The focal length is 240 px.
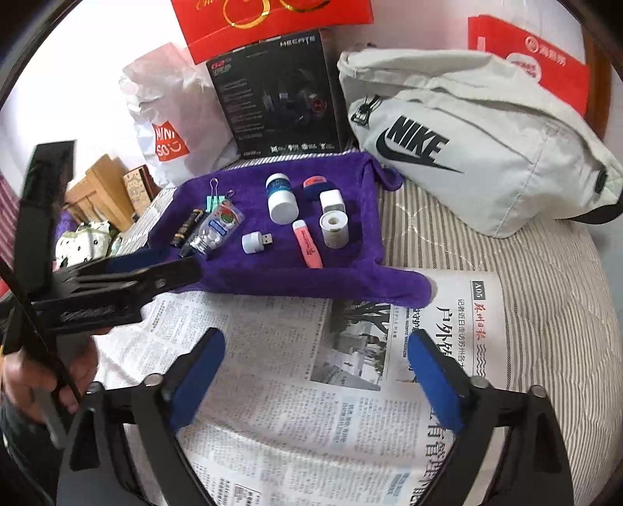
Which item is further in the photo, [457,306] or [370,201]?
[370,201]

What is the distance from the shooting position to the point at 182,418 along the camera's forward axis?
0.06 metres

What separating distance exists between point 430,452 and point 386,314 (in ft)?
0.43

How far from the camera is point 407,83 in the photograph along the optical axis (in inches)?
9.31

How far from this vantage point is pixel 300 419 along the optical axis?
0.17 meters

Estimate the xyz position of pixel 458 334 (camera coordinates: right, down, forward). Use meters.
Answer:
(0.126, 0.062, 0.180)

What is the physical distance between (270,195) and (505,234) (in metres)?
0.30

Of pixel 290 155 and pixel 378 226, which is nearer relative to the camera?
pixel 378 226

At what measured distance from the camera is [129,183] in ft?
2.21

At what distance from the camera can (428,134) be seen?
0.23m

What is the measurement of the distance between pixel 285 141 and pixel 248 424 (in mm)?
439

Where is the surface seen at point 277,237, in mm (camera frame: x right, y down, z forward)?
(-48, -34, 292)

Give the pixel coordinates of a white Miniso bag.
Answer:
(168,129)

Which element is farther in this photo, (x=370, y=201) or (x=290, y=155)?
(x=290, y=155)

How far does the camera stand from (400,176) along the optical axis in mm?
318

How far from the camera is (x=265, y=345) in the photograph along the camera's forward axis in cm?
21.7

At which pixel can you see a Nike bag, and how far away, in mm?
[467, 156], 196 mm

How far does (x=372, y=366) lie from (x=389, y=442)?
6.9 cm

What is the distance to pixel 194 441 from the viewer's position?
0.16 metres

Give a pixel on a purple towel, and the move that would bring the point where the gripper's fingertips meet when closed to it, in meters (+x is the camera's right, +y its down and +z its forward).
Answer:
[351, 273], offset (0.028, -0.030, 0.072)

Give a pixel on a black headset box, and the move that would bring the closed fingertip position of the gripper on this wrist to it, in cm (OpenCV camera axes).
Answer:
(278, 93), offset (-6.4, -32.4, 19.4)
